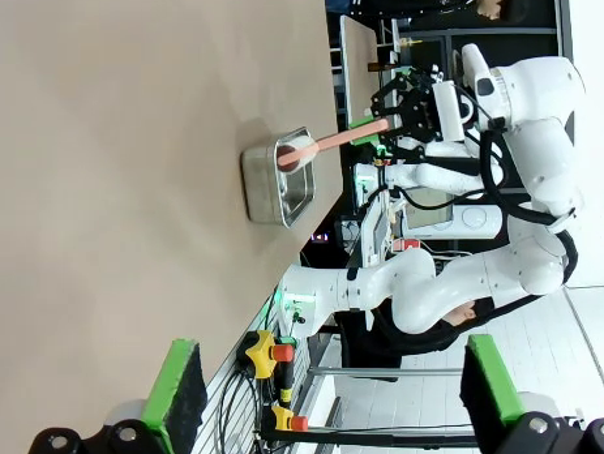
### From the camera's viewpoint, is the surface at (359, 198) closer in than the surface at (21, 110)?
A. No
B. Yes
A

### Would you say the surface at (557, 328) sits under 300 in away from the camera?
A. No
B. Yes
B

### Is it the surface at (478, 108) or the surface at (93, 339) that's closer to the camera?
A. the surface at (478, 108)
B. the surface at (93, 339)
B

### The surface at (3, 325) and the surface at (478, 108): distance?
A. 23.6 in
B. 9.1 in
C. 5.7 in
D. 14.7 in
A

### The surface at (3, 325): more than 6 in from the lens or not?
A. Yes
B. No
A

